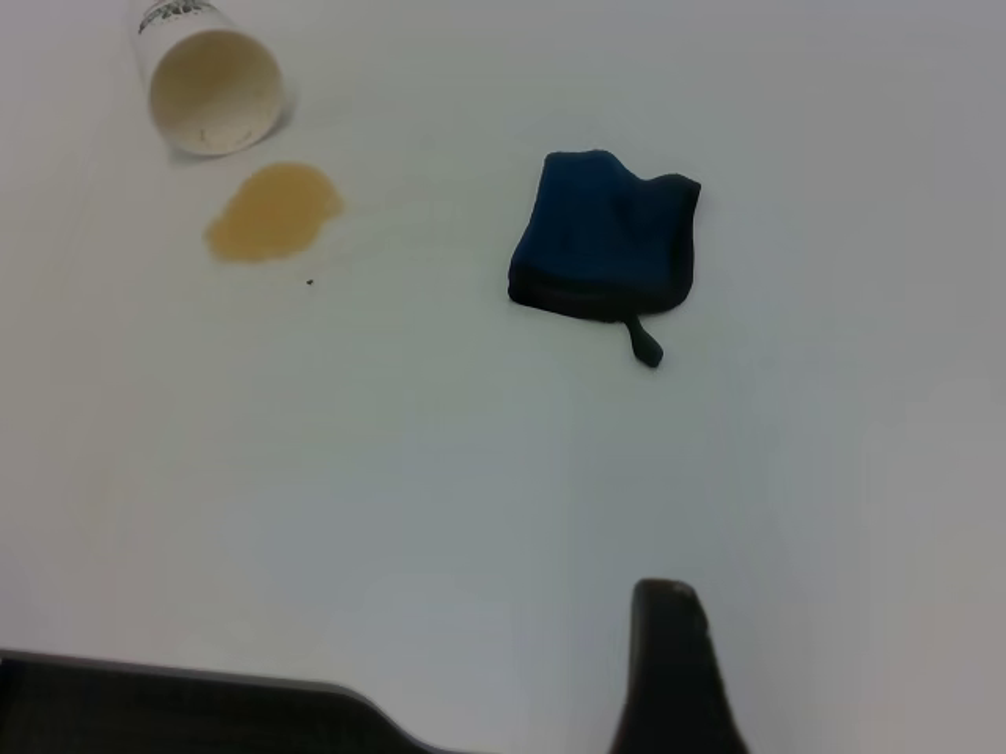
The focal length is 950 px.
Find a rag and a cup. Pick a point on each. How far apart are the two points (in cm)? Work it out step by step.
Rag: at (605, 234), depth ≈ 58.9 cm
Cup: at (212, 77), depth ≈ 62.1 cm
Offset in the image plane ≈ 27.1 cm
Depth offset = 62.1 − 58.9 = 3.2 cm
Straight-line distance = √(offset in the image plane² + depth offset²) = √(27.1² + 3.2²) = 27.3 cm
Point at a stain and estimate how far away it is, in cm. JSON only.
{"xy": [272, 211], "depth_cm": 62.0}
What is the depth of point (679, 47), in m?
0.697
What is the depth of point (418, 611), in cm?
47.9
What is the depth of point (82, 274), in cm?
59.5
